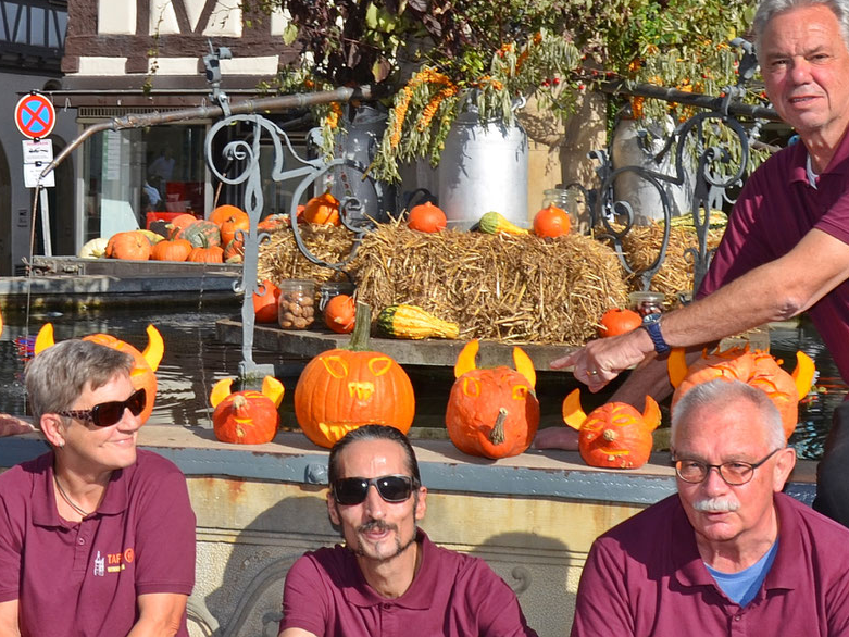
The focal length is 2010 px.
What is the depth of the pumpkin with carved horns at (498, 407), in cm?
419.5
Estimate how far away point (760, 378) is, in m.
4.367
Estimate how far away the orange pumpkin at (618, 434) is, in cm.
412.5
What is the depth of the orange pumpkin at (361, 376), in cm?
459.8
